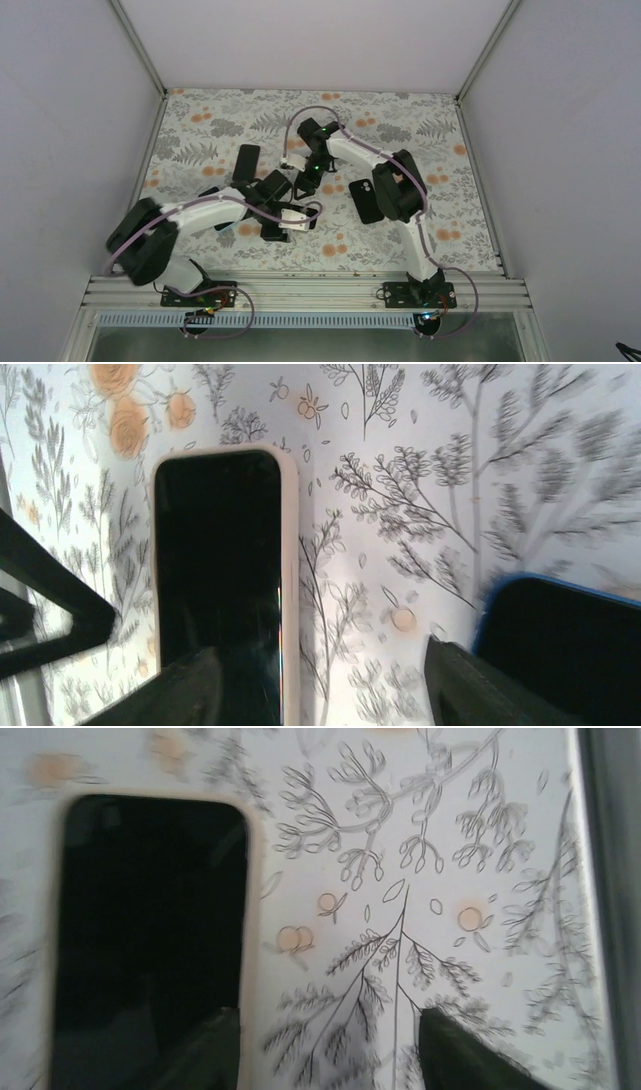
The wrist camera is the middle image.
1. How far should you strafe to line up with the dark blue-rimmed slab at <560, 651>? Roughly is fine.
0.07 m to the right
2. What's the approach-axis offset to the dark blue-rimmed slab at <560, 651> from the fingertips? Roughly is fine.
about 0.01 m
